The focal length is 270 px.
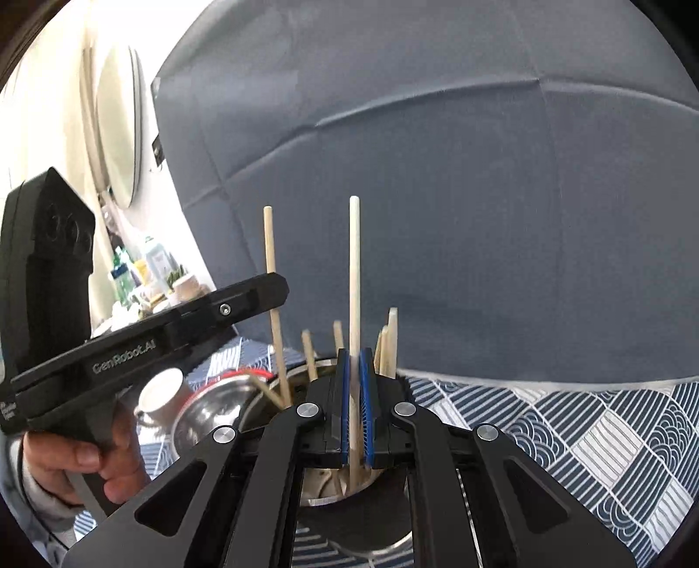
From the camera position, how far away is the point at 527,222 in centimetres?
18.2

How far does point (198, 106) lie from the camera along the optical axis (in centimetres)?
29.1

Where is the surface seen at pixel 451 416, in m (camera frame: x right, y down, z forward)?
(0.117, 0.143, 0.269)

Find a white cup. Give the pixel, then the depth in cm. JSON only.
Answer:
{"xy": [162, 393], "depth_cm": 33.0}

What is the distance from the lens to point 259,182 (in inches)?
12.08

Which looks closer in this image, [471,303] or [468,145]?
[468,145]

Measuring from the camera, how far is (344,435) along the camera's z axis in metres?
0.07

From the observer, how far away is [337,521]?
9.6cm

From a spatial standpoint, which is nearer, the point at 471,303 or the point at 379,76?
the point at 379,76

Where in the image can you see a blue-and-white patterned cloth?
(590, 437)

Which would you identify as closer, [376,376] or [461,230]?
[376,376]

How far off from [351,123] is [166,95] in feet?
1.37

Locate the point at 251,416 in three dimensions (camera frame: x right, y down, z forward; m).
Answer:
(-0.061, 0.079, 0.149)

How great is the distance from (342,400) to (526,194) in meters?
0.20

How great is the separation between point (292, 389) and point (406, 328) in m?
0.18

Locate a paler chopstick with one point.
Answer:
[354,271]

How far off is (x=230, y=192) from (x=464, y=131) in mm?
314

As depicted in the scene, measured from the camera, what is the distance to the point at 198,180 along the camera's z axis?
1.235 ft

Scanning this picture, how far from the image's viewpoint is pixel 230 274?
465 millimetres

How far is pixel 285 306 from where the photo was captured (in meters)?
0.42
